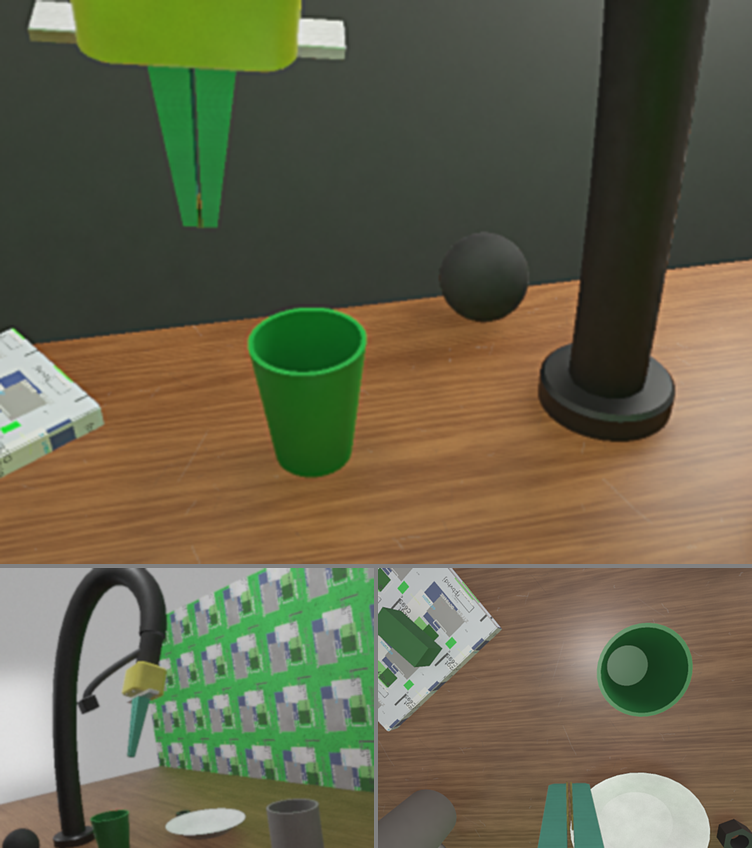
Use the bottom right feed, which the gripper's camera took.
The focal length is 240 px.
<question>What advance is still needed to bring the fingertips level with the mug @ (x=417, y=821)? Use a full sentence.</question>
<answer>The forward offset of the mug @ (x=417, y=821) from the gripper's fingertips along the approach axis is 9.4 cm.</answer>
<question>What advance is still needed to bring the fingertips level with the plate @ (x=649, y=813)? Use a full sentence.</question>
<answer>The forward offset of the plate @ (x=649, y=813) from the gripper's fingertips along the approach axis is 10.8 cm.</answer>
<question>What advance is still needed to bring the fingertips level with the book @ (x=441, y=622)? Use a full sentence.</question>
<answer>The forward offset of the book @ (x=441, y=622) from the gripper's fingertips along the approach axis is 20.5 cm.</answer>
<question>What advance is still needed to bring the fingertips level with the block @ (x=406, y=638)? Use a full sentence.</question>
<answer>The forward offset of the block @ (x=406, y=638) from the gripper's fingertips along the approach axis is 17.9 cm.</answer>
<question>What advance is still needed to bring the fingertips level with the nut @ (x=732, y=831)? Use a full sentence.</question>
<answer>The forward offset of the nut @ (x=732, y=831) from the gripper's fingertips along the approach axis is 8.5 cm.</answer>
<question>What advance is still needed to bring the fingertips level with the cup @ (x=644, y=669)? Use a full sentence.</question>
<answer>The forward offset of the cup @ (x=644, y=669) from the gripper's fingertips along the approach axis is 17.5 cm.</answer>
<question>In the left-right direction, how far is the plate @ (x=649, y=813) from the fingers? Use a full sentence.</question>
<answer>Seen from the wrist camera, the plate @ (x=649, y=813) is offset from the fingertips by 10.3 cm to the right.</answer>
<question>Which direction and how far sideways to align the fingertips with the cup @ (x=644, y=669)? Use a full sentence.</question>
<answer>Laterally, the cup @ (x=644, y=669) lies away from the gripper tips by 8.6 cm to the right.</answer>
